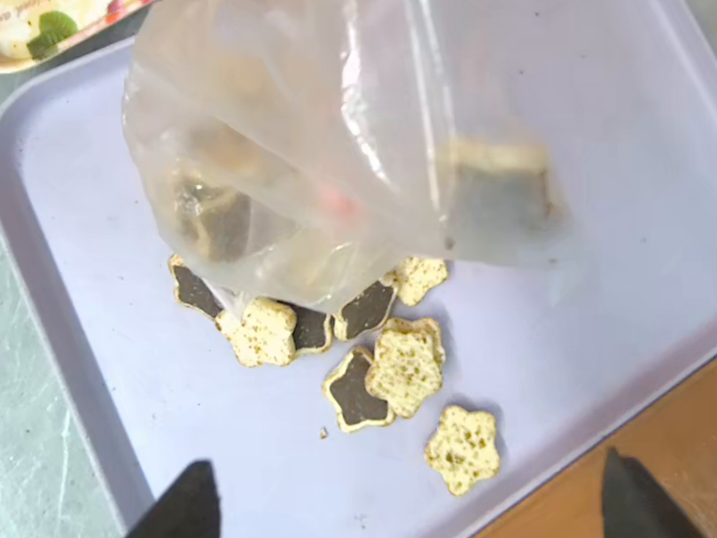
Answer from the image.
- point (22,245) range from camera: 0.237 metres
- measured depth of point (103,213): 0.245 metres
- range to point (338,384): 0.246 metres
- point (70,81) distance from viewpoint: 0.239 metres
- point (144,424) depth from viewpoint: 0.246 metres
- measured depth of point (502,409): 0.259 metres
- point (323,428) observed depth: 0.252 metres
